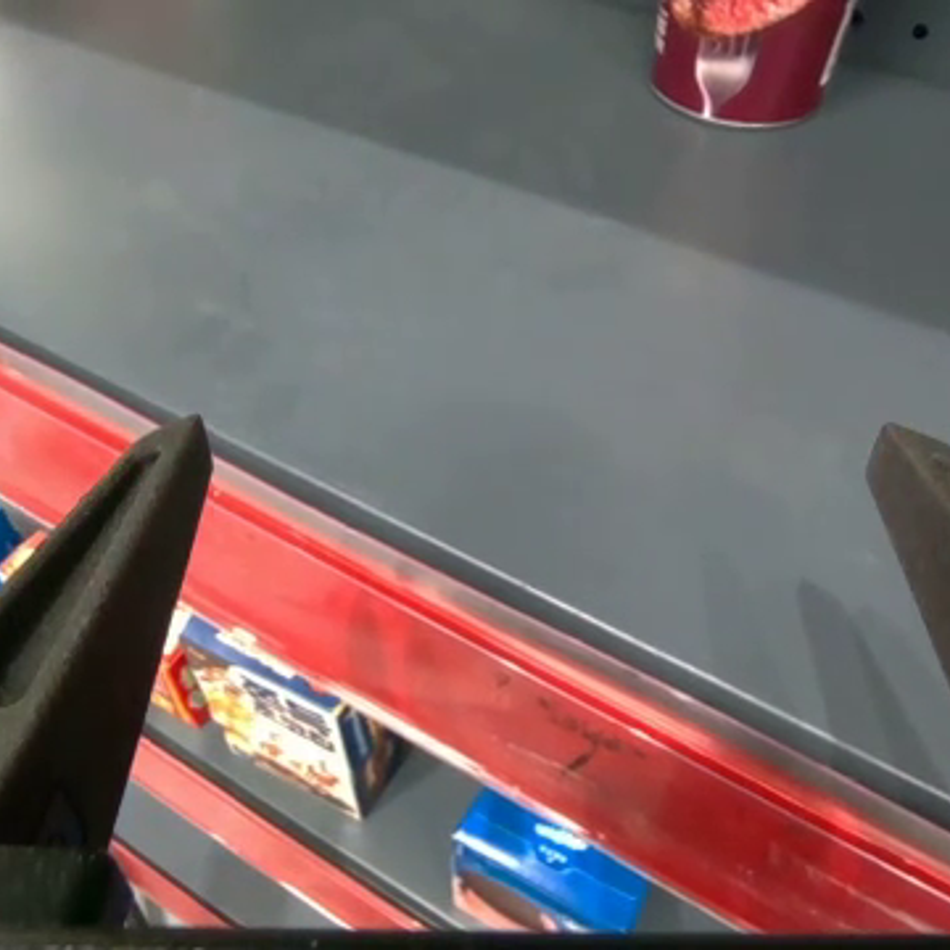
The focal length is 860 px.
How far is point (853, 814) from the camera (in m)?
0.147
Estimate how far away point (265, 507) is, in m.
0.193
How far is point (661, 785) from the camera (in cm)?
16.4
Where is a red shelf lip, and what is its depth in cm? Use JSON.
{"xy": [761, 835], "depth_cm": 15.7}
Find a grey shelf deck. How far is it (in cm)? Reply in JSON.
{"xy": [560, 315], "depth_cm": 23.8}
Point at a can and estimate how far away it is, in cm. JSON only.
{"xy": [748, 51], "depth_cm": 30.1}
